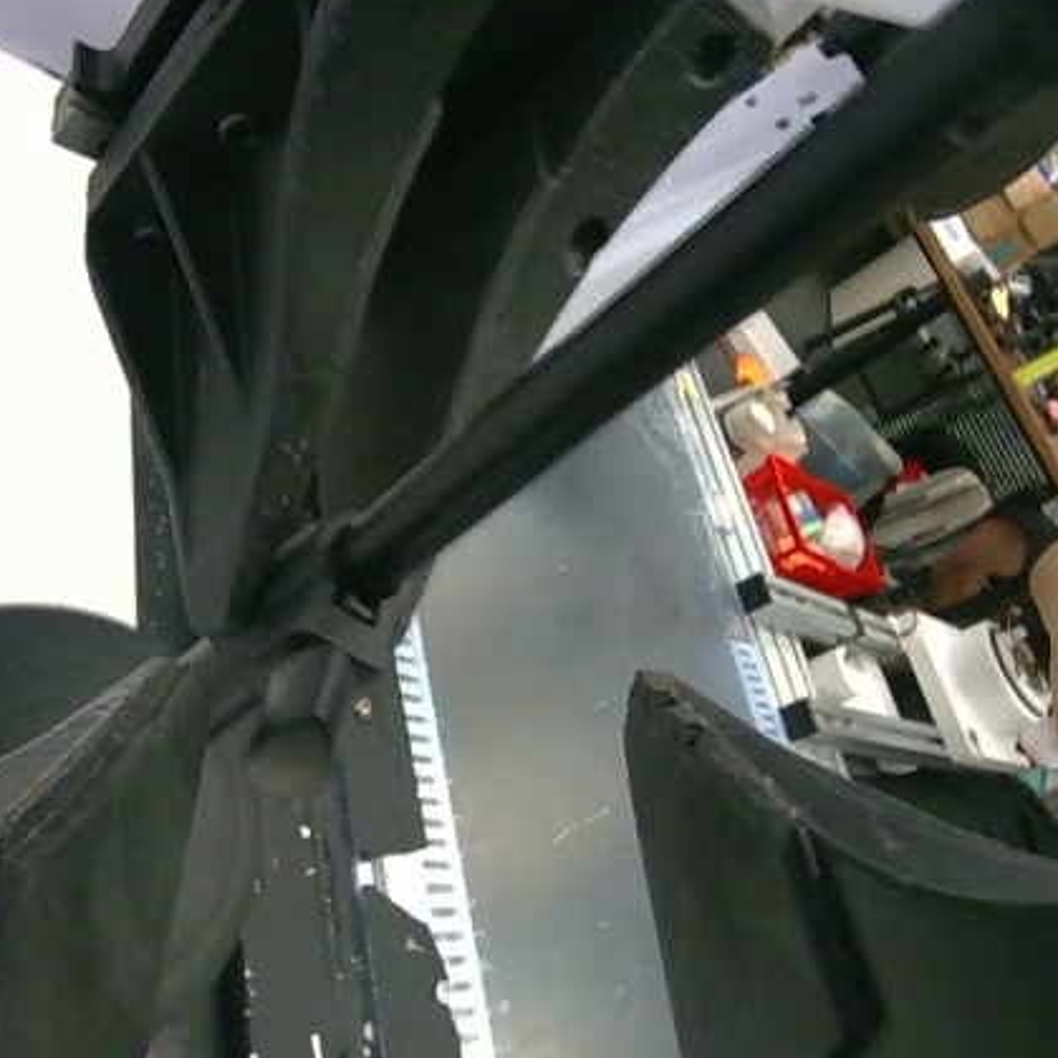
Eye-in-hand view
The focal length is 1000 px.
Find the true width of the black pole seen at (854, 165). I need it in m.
0.010 meters

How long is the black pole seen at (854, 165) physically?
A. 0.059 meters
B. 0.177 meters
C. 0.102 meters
C

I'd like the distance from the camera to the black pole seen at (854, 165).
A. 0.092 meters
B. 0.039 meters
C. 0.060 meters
A

